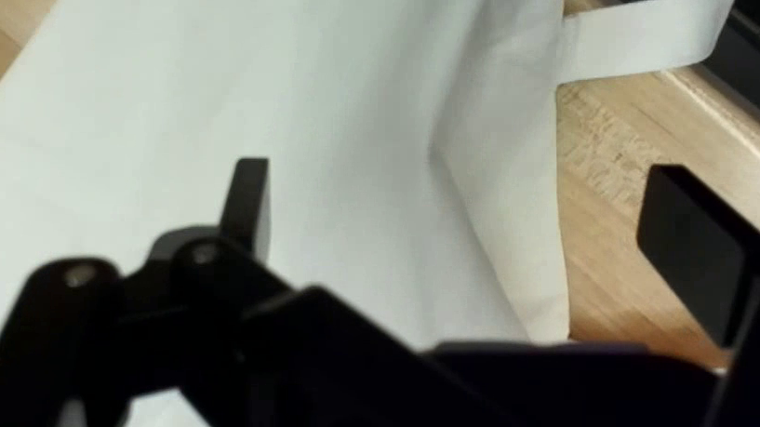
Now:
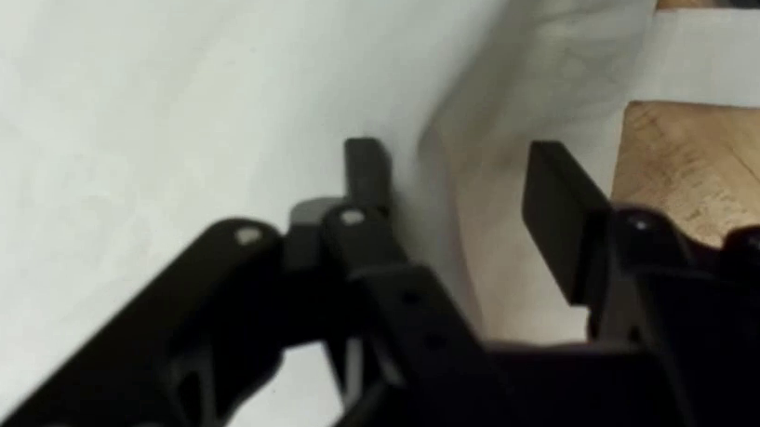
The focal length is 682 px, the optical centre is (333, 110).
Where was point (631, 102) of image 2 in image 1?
[558, 86]
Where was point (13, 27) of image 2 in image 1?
[34, 120]
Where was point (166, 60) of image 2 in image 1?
[183, 122]
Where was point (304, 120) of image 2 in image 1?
[314, 148]
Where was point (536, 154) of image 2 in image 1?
moved
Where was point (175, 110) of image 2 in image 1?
[198, 161]
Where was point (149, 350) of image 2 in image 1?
on the gripper
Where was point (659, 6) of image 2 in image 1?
[564, 15]
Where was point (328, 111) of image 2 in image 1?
[333, 137]
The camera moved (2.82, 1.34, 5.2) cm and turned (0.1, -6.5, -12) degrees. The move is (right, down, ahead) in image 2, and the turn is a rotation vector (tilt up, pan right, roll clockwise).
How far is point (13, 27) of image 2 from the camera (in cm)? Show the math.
Match in image 1: (34, 120)
Lens distortion: small
Without the rotation = (34, 120) rotated by (-0.1, 6.5, 12) degrees = (126, 69)
Parallax in x = 126 − 13 = 113 px
Pixels from centre = 126 − 333 = -207 px
Depth = (focal length × move right − pixels from centre × move ahead) ÷ parallax = (682 × 2.82 − (-207) × 5.2) ÷ 113 = (1923.24 − (-1076.4)) ÷ 113 = 2999.64 ÷ 113 = 26.5 cm
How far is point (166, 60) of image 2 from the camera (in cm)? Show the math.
Match in image 1: (183, 122)
Lens distortion: small
Without the rotation = (183, 122) rotated by (-0.1, 6.5, 12) degrees = (263, 100)
Parallax in x = 263 − 166 = 97 px
Pixels from centre = 263 − 333 = -70 px
Depth = (focal length × move right − pixels from centre × move ahead) ÷ parallax = (682 × 2.82 − (-70) × 5.2) ÷ 97 = (1923.24 − (-364)) ÷ 97 = 2287.24 ÷ 97 = 23.6 cm
